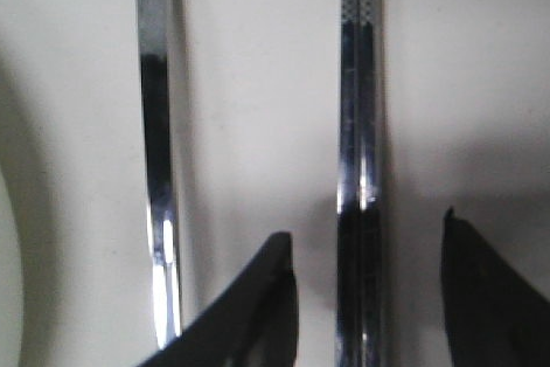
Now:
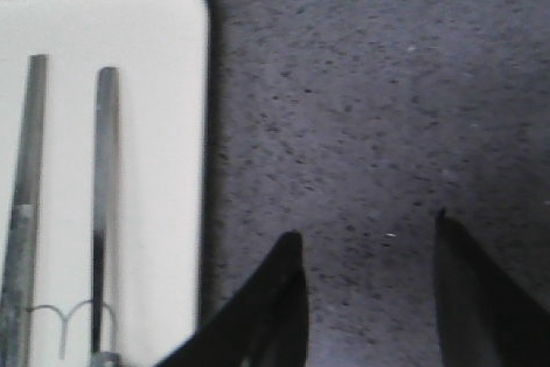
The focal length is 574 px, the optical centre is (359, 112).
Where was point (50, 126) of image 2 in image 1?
[397, 14]
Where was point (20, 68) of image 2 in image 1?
out of view
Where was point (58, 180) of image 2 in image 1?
[421, 134]
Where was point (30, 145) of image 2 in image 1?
[358, 53]
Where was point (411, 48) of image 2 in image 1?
out of view
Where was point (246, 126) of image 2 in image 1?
out of view
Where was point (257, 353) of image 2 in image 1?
on the gripper
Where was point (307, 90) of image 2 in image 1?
out of view
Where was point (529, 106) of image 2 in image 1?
out of view
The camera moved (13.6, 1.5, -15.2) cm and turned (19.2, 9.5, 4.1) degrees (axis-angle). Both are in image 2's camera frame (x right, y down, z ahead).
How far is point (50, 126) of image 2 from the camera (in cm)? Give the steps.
Same point in image 1: (397, 14)
Lens distortion: small
With the camera's turn undone = (397, 14) rotated by (-19.2, -9.5, -4.1) degrees = (301, 209)
Disparity in x = 301 − 50 = 251 px
Pixels from centre = 301 − 359 = -58 px
Depth = (focal length × move right − pixels from centre × move ahead) ÷ disparity = (574 × 13.6 − (-58) × (-15.2)) ÷ 251 = (7806.4 − 881.6) ÷ 251 = 6924.8 ÷ 251 = 27.6 cm
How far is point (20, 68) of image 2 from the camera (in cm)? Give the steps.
Same point in image 1: out of view, so can't triangulate
Estimated depth ≈ 28.9 cm
